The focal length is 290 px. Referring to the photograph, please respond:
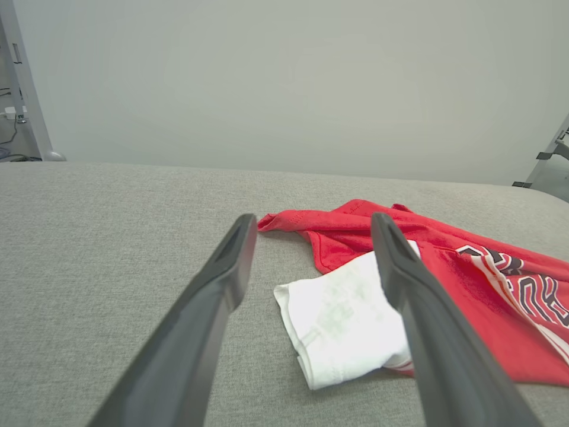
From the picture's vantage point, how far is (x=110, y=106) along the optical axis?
0.577m

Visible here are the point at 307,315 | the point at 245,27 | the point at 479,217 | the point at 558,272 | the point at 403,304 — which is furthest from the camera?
the point at 245,27

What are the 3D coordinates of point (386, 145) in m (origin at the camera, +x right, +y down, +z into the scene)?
(0.237, -0.160, 0.660)

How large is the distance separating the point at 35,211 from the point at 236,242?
12.10 inches

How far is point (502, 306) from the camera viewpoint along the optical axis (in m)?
0.242

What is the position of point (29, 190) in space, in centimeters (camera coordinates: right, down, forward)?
(-27.9, -2.5, 32.2)

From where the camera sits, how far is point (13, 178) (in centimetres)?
34.3

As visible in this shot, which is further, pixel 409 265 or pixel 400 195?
pixel 400 195

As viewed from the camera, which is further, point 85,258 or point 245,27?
point 245,27

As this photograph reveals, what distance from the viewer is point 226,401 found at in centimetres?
17.7

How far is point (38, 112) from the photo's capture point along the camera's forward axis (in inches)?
22.74

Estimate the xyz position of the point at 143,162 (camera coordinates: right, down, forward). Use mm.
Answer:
(-310, -113, 649)

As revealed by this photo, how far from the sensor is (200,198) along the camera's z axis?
34.1 cm

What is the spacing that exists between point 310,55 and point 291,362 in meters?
0.529

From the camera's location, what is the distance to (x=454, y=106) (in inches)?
24.09

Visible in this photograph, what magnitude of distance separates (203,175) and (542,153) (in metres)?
0.843

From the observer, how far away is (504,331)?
230 millimetres

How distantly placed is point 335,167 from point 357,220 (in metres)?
0.422

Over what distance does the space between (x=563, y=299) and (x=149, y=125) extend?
0.708 m

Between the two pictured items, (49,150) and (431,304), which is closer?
(431,304)

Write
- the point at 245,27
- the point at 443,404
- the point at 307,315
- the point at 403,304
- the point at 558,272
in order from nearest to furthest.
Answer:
the point at 443,404
the point at 403,304
the point at 307,315
the point at 558,272
the point at 245,27

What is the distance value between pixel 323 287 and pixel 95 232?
0.213m

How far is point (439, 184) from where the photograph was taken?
49.6 centimetres
